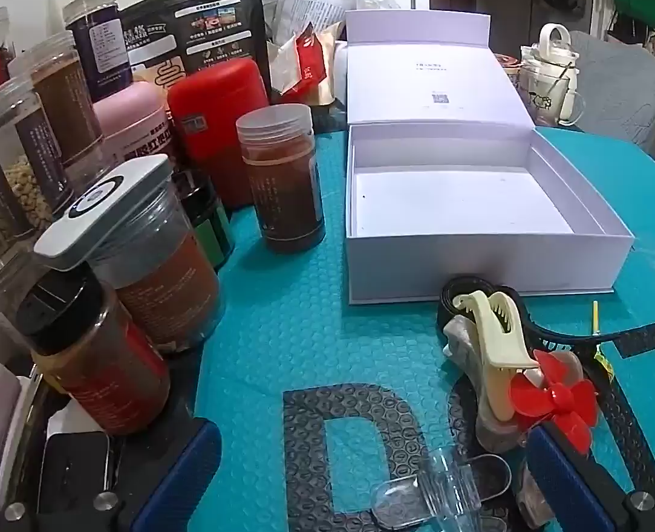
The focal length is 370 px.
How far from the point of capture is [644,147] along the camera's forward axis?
22.70 inches

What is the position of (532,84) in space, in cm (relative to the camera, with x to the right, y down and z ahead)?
(33.2, -32.2, 50.7)

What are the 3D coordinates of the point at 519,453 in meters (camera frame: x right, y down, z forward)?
(0.105, 0.102, 0.166)

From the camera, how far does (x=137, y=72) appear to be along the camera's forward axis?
0.342 meters

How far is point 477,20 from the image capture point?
0.455 m

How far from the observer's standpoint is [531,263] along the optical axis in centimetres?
23.5

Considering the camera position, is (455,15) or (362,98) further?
(455,15)

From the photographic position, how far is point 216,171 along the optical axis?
0.369 m

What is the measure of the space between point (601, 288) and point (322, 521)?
10.63 inches

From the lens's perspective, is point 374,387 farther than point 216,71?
No

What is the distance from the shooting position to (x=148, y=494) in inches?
2.57

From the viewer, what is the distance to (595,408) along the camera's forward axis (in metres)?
0.129

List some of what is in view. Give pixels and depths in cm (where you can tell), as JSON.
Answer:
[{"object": "red propeller", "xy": [556, 395], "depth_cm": 13.1}, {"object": "open white box", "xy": [467, 206], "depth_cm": 34.9}, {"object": "teal mat", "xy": [263, 340], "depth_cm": 25.5}, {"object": "black strap", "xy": [467, 291]}, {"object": "clear plastic clip", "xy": [444, 499]}]

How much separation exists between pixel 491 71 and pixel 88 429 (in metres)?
0.602

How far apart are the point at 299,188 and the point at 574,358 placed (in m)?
0.225

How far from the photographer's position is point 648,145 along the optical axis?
1.866 ft

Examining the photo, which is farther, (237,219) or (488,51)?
(488,51)

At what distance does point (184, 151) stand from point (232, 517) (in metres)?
0.344
